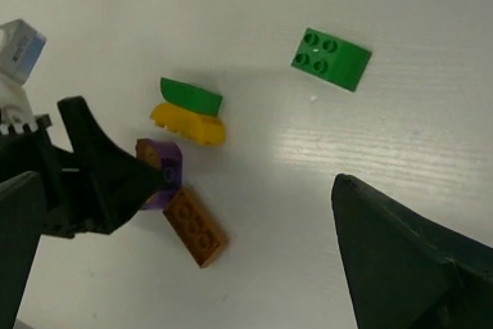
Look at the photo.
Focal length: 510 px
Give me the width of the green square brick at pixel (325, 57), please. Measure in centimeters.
3.0

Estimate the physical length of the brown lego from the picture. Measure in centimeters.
6.5

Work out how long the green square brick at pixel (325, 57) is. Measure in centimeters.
5.0

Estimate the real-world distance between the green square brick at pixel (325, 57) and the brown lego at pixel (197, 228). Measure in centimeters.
17.8

